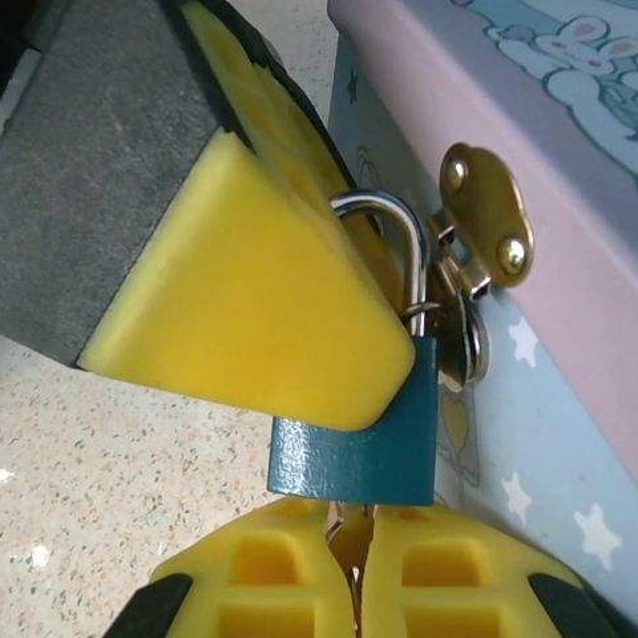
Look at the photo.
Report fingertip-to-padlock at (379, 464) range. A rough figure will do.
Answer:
I estimate 1 inch.
